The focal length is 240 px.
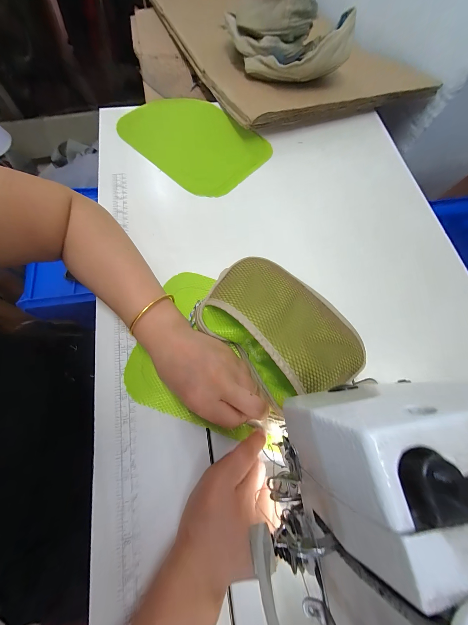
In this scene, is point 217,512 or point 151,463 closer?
point 217,512

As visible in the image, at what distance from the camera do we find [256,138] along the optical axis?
424 mm

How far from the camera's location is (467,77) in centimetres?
43.2

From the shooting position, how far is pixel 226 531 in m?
0.19

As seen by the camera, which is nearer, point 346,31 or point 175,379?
point 175,379

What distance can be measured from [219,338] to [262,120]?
367 mm

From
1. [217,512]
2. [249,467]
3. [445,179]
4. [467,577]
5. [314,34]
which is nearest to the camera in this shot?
[467,577]

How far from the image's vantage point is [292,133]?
0.42 metres

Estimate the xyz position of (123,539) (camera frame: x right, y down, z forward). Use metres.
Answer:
(-0.108, 0.216, 0.234)

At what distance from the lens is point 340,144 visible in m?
0.42

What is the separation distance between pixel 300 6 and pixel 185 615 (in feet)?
2.45

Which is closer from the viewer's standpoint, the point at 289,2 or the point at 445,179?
the point at 289,2

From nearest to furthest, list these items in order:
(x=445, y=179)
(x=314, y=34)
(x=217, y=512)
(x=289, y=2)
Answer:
(x=217, y=512)
(x=289, y=2)
(x=314, y=34)
(x=445, y=179)

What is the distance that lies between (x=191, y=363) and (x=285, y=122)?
1.430 ft

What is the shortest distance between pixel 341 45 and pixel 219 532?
0.65 meters

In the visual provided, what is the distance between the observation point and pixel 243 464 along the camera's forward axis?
22.0 cm

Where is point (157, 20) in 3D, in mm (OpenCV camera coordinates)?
(-197, -729, 540)

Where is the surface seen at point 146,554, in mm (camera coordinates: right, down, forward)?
(-86, 230, 236)

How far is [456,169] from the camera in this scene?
679mm

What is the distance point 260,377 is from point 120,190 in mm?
350

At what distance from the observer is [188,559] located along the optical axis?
0.636 feet

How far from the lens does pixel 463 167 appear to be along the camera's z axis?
2.209 feet

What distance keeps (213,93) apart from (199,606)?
688 millimetres
